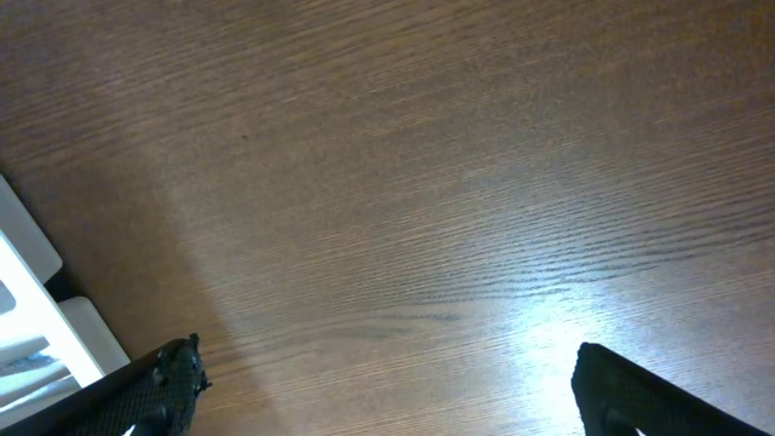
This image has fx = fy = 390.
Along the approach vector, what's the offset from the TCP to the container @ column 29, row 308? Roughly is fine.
10 centimeters

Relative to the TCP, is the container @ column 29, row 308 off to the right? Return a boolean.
False

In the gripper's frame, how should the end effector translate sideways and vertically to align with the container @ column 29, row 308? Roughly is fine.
20 centimeters left, then 7 centimeters down

